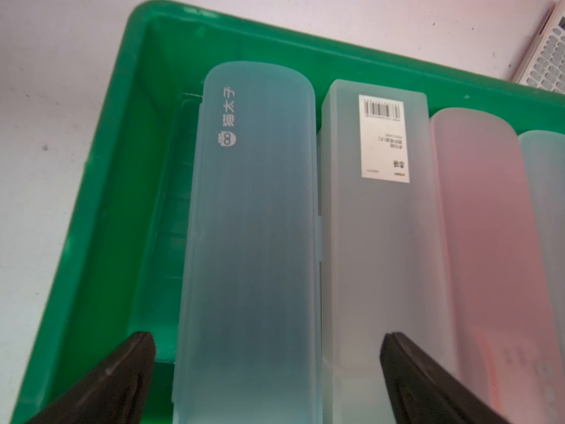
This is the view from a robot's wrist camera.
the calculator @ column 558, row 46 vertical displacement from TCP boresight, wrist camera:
Up 12 cm
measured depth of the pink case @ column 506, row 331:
15 cm
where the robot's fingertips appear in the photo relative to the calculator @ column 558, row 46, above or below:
Below
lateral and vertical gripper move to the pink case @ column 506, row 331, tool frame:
Right 14 cm; down 4 cm
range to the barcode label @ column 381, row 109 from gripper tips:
15 cm
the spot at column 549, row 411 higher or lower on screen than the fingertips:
Lower
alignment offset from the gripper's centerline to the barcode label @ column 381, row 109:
Right 7 cm; up 7 cm
